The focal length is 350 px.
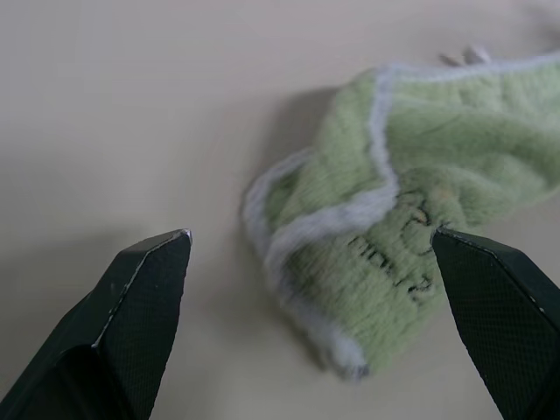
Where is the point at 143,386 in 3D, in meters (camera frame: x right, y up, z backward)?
(-0.027, -0.035, -0.068)

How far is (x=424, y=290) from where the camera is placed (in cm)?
12.8

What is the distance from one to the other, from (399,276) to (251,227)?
2.31 inches

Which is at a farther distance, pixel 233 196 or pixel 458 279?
pixel 233 196

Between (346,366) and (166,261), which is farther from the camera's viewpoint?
(346,366)

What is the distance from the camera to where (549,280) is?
0.219 ft

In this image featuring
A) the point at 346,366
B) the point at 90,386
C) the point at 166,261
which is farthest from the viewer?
the point at 346,366

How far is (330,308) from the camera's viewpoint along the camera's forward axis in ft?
0.40

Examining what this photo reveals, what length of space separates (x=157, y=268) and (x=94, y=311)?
2.0 centimetres

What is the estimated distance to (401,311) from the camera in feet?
0.41

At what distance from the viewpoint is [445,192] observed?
0.14 m

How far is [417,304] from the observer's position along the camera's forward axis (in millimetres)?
126

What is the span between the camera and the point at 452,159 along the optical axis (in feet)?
0.52

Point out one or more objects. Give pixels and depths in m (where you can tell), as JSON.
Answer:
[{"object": "pale tabletop", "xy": [131, 105]}, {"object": "towel", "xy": [411, 237], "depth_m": 0.134}]

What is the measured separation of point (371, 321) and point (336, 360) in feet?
0.06

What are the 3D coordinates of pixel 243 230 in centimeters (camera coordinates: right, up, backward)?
(-1.4, -0.7, -13.5)

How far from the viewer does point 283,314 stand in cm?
12.5
